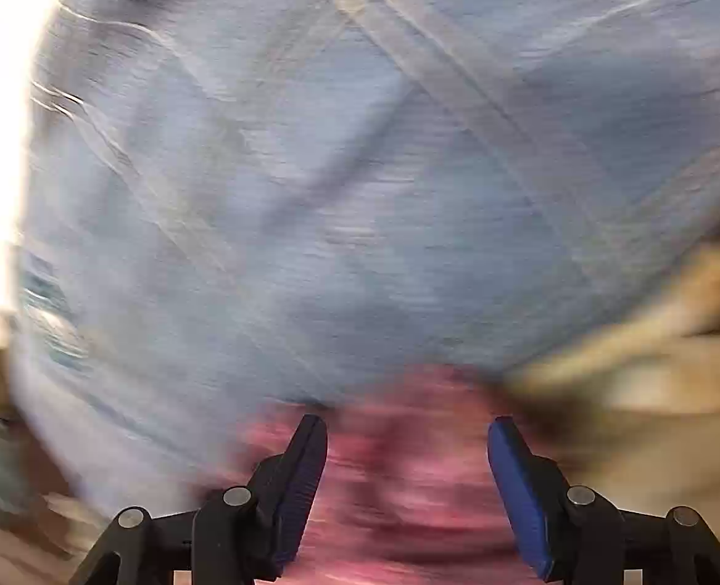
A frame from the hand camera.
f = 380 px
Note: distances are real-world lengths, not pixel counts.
**Question:** Straight-line distance, point <697, 412> to point <341, 77>?
**Answer:** ~19.8 cm

**Question:** Looking at this photo, what's the depth of point <147, 73>?
**Answer:** ~16.7 cm

**Question:** depth of point <693, 309>
**Answer:** ~10.3 cm

**Question:** point <542, 275> or point <528, 16> nearer to camera
**Answer:** point <528, 16>

**Question:** Taking depth into account, what's the distance between point <528, 16> and point <693, 309>?
**Answer:** ~13.2 cm

